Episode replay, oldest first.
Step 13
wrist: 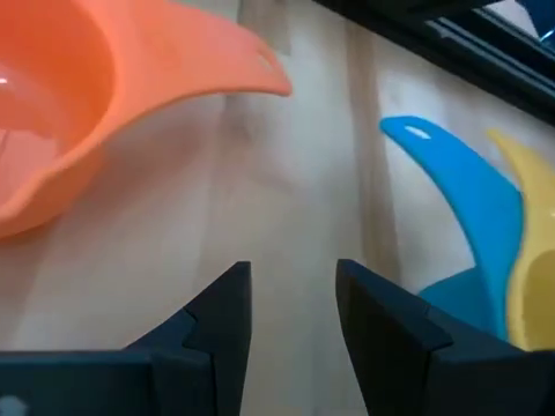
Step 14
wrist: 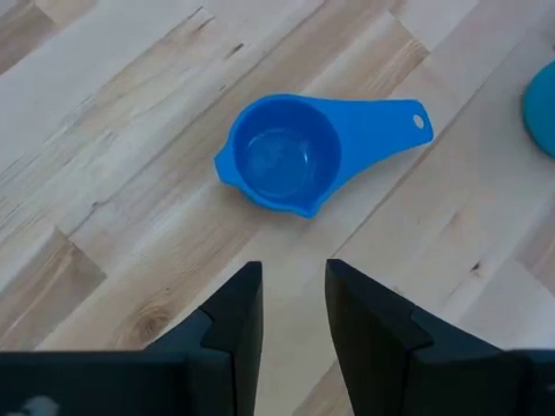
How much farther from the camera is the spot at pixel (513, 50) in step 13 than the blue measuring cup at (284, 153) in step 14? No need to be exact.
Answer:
0.07 m
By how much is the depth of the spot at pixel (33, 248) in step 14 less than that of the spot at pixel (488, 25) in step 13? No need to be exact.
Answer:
0.08 m
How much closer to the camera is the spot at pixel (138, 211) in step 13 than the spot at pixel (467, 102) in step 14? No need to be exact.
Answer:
0.16 m
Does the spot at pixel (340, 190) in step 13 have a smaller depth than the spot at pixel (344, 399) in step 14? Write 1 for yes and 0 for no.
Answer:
1
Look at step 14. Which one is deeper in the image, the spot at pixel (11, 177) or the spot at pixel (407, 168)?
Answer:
The spot at pixel (407, 168)
